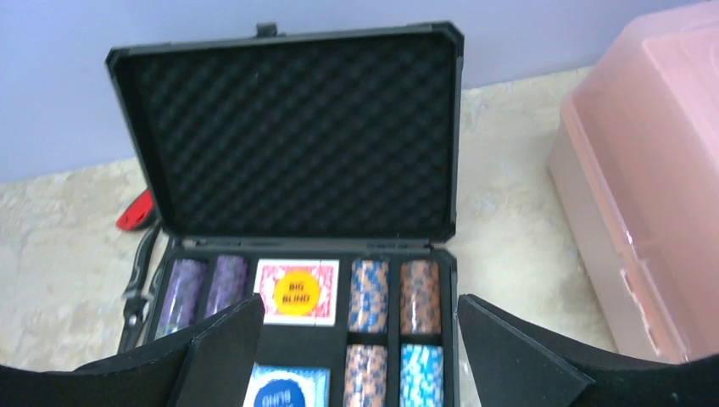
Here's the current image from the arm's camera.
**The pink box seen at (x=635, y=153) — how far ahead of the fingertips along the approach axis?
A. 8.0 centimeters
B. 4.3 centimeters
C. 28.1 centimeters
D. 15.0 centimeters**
D.

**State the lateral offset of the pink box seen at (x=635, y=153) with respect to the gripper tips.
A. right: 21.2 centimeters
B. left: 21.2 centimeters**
A.

